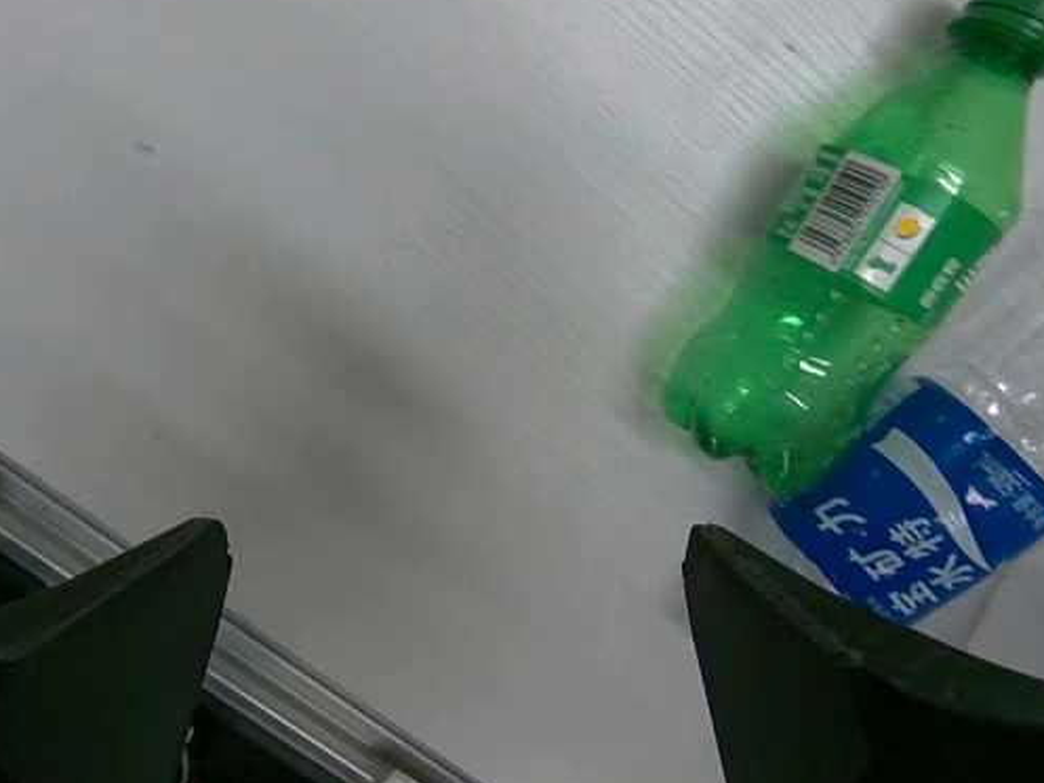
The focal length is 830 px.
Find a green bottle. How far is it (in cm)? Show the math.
Position in the image: (872, 249)
Edges: (814, 160), (971, 277)
Span in pixels = √((971 − 814)² + (277 − 160)²) = 196 px
Actual span ≈ 5.5 cm
Depth = focal length × actual span / span in pixels = 830 × 5.5 / 196 = 23.3 cm
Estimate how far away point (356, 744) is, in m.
0.362
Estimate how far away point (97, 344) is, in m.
0.305
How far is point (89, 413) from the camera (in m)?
0.315
